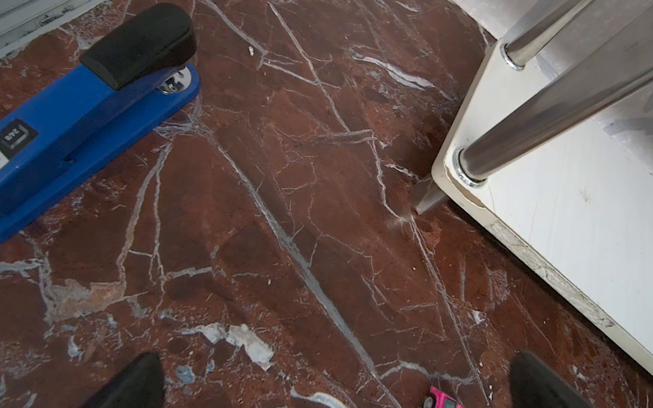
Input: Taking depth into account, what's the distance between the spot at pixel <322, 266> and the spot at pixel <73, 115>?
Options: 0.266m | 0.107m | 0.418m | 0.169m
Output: 0.169m
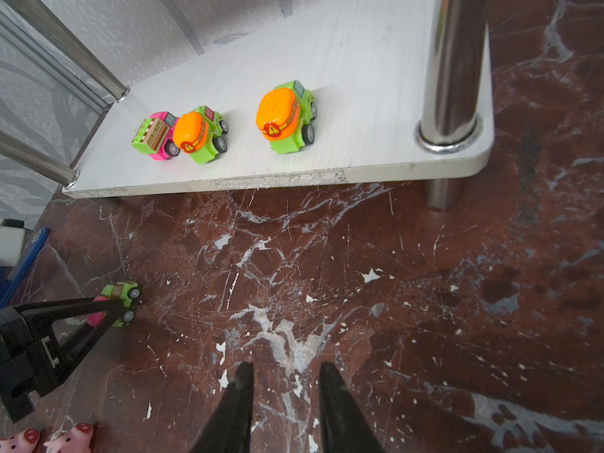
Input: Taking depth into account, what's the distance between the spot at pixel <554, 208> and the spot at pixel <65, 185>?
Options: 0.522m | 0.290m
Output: 0.522m
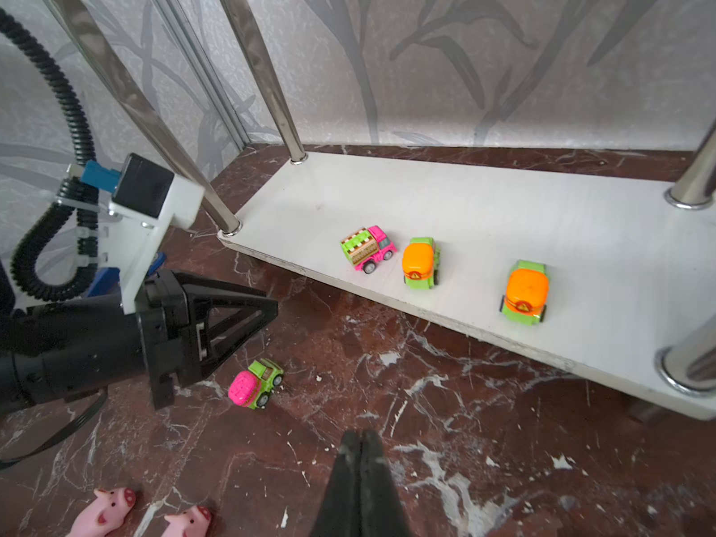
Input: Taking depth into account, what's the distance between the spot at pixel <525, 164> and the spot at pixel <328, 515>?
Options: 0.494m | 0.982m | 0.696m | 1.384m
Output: 0.494m
